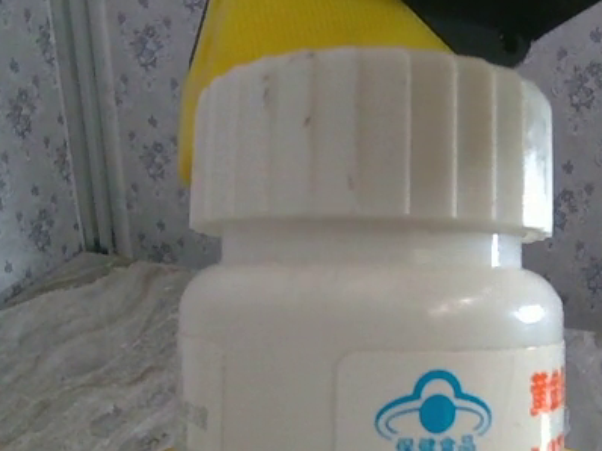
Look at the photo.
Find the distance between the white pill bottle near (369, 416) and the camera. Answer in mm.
About 48 mm.

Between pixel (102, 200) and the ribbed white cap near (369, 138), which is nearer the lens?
The ribbed white cap near (369, 138).

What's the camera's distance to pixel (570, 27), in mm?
About 546 mm.

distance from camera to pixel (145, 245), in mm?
About 772 mm.

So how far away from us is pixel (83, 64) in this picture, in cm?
About 68.3 cm.

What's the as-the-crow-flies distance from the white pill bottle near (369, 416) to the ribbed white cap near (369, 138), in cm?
About 2.3 cm.

